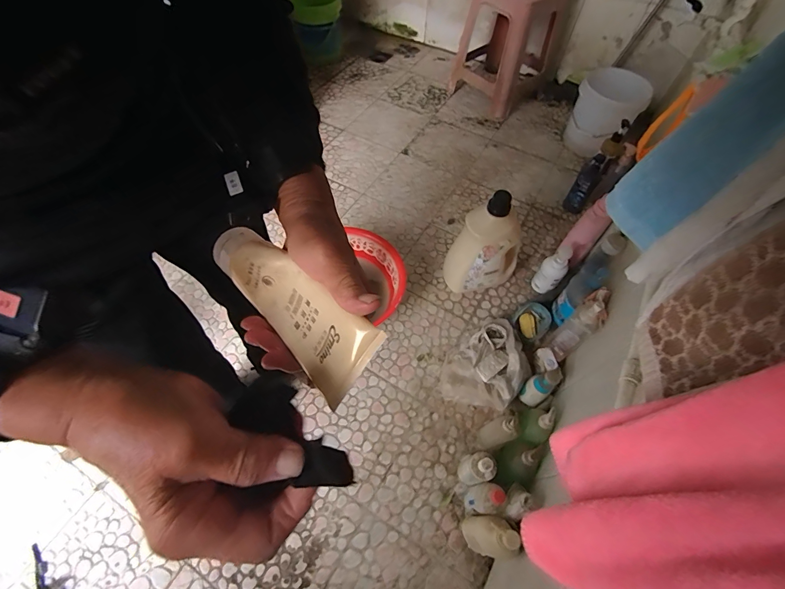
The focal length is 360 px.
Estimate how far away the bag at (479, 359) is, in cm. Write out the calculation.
Edges: (497, 318), (497, 411)
Real size: about 26.2 cm
Size in pixels = 411 - 318 = 93 px
Depth = focal length * real size / size in pixels = 360 * 26.2 / 93 = 101.4 cm
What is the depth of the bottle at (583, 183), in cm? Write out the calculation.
Edges: (603, 154), (567, 211)
Real size: about 25.0 cm
Size in pixels = sqrt((603 - 567)^2 + (211 - 154)^2) = 67 px
Depth = focal length * real size / size in pixels = 360 * 25.0 / 67 = 134.3 cm
